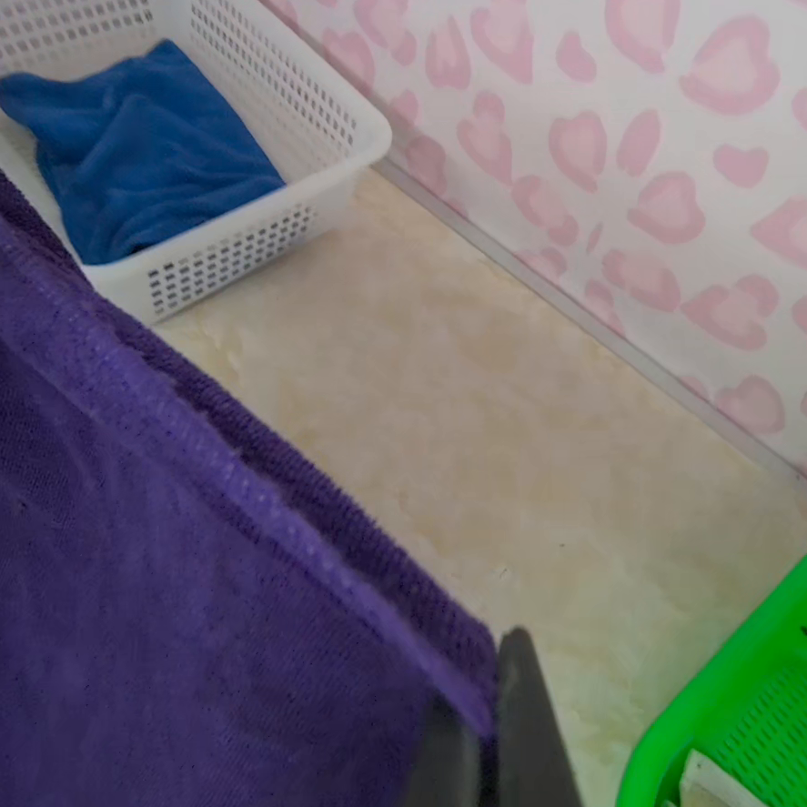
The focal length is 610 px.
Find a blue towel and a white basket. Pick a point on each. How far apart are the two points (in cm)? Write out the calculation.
Blue towel: at (148, 153), depth ~ 53.5 cm
White basket: at (75, 5), depth ~ 56.1 cm
Gap across the image ~ 15.7 cm
Depth gap = 56.1 - 53.5 = 2.6 cm
Straight-line distance = sqrt(gap across the image**2 + depth gap**2) = sqrt(15.7**2 + 2.6**2) = 15.9 cm
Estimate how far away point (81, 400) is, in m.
0.130
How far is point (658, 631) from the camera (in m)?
0.418
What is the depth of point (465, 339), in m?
0.523
